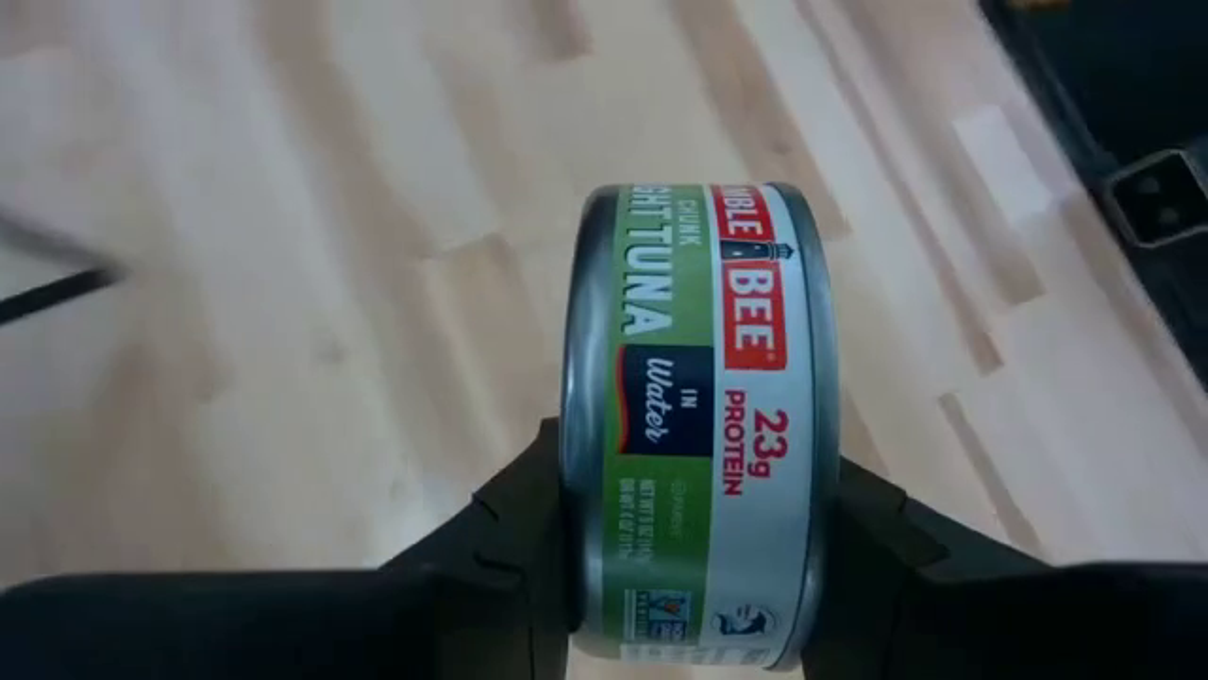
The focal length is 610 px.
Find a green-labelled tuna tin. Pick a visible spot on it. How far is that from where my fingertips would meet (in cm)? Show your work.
Where the fingertips would meet: at (666, 453), depth ≈ 11.0 cm
Green-labelled tuna tin: at (703, 416), depth ≈ 7.6 cm
Ahead = object depth − fingertip depth = 7.6 − 11.0 = -3.4 cm
Right of the fingertips ≈ 0.1 cm
Down from the fingertips ≈ -1.0 cm
Distance = √(ahead² + right² + down²) = √((-3.4)² + 0.1² + (-1.0)²) = 3.5 cm
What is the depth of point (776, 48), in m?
0.350
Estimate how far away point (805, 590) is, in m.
0.078
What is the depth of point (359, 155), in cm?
31.7
